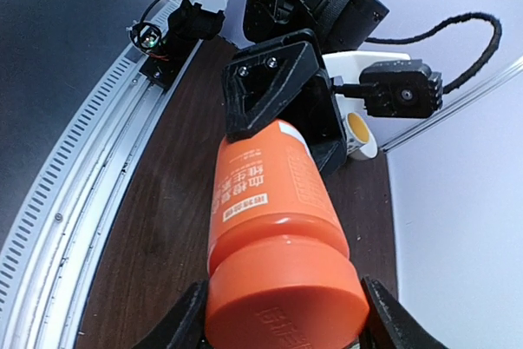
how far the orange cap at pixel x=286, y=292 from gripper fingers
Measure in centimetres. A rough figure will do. 3 centimeters
